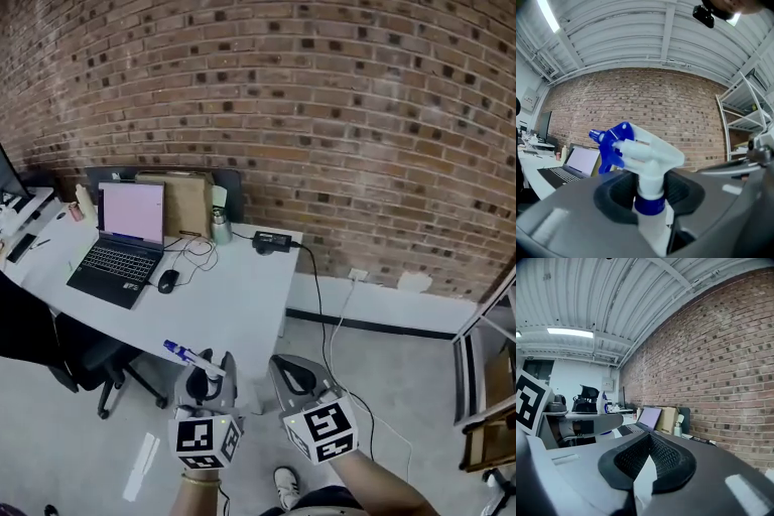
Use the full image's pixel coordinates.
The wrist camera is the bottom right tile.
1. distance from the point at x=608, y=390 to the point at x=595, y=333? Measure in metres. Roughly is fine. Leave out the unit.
2.1
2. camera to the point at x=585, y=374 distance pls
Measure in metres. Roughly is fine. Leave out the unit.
2.8
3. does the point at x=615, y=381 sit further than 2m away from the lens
yes
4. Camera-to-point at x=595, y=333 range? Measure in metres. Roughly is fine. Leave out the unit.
1.7
